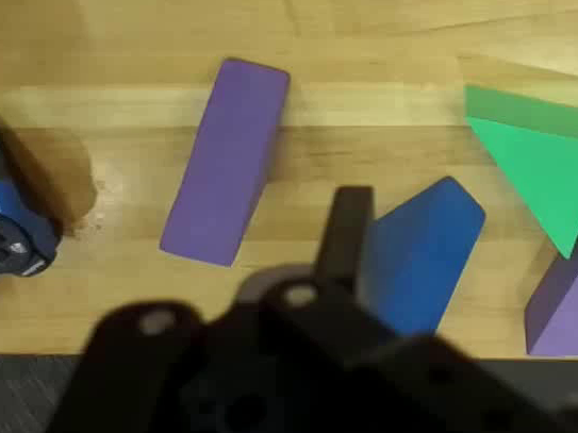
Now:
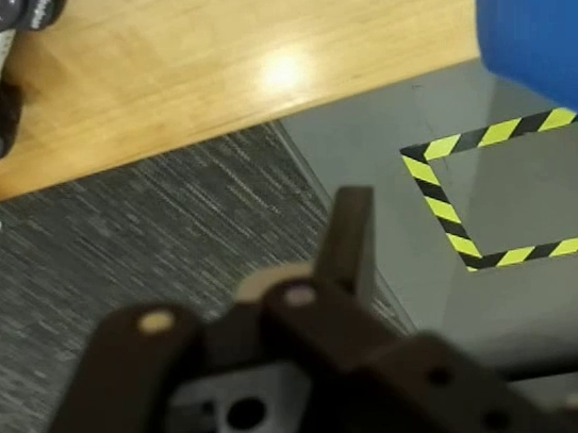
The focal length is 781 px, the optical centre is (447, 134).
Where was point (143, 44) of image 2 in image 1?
[81, 286]
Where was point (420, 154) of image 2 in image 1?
hidden
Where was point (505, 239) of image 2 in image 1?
hidden
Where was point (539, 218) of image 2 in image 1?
hidden
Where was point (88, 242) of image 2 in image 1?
out of view
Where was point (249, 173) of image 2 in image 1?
hidden
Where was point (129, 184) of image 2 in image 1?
out of view
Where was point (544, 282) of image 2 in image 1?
out of view
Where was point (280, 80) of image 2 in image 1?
hidden
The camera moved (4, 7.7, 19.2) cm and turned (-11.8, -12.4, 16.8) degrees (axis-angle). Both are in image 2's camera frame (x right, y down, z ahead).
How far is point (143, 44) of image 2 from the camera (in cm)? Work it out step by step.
Same point in image 1: (81, 286)
Lens distortion: small
With the camera's turn undone = (81, 286) rotated by (11.8, 12.4, -16.8) degrees = (307, 187)
Shift in x = 307 − 143 = 164 px
Pixels from centre = 307 − 447 = -140 px
Depth = (focal length × move right − pixels from centre × move ahead) ÷ shift = (781 × 4 − (-140) × 19.2) ÷ 164 = (3124 − (-2688)) ÷ 164 = 5812 ÷ 164 = 35.4 cm
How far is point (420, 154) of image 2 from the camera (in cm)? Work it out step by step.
Same point in image 1: hidden, so can't triangulate
Depth by eye ≈ 175.1 cm
